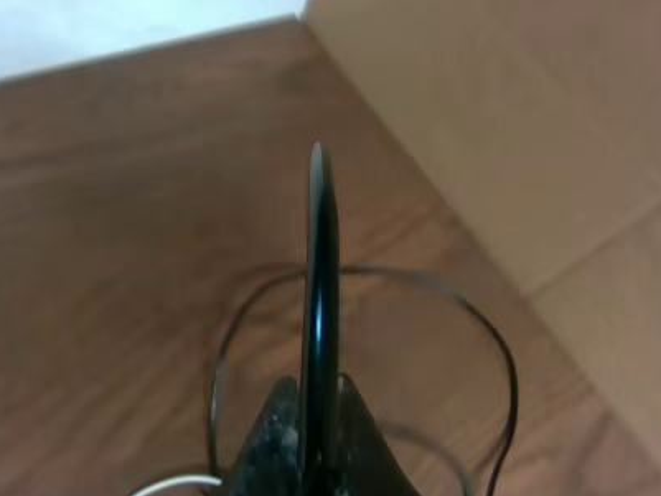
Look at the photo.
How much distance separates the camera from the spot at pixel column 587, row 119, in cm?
About 43.0 cm.
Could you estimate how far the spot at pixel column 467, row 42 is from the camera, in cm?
About 49.0 cm.
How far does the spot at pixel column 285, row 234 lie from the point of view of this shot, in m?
About 0.491 m.
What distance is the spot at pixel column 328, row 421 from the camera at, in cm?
About 7.9 cm.
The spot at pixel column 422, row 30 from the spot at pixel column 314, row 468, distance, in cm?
About 52.1 cm.
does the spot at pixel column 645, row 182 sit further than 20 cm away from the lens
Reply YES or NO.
YES.
